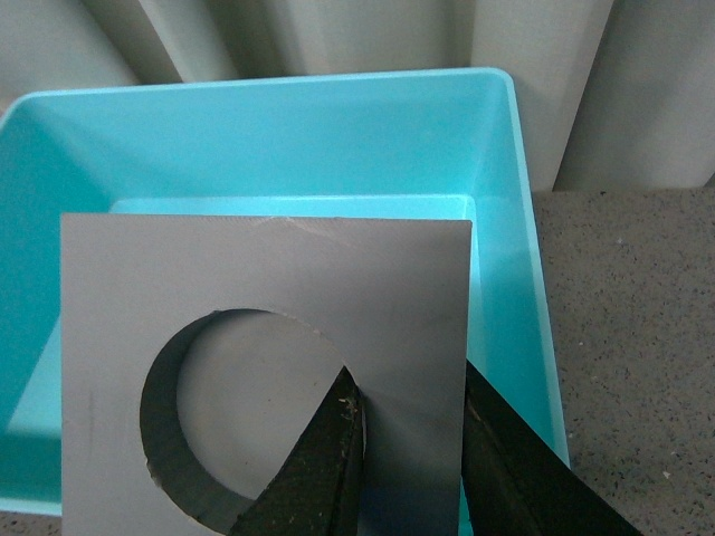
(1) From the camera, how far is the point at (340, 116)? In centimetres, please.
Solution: 27.7 centimetres
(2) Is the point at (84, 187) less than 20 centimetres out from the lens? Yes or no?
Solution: No
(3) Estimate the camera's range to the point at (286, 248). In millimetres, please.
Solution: 89 millimetres
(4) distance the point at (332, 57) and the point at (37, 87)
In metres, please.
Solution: 0.197 metres
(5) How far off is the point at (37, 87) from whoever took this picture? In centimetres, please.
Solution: 29.0 centimetres
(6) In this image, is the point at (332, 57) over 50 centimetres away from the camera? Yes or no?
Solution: No
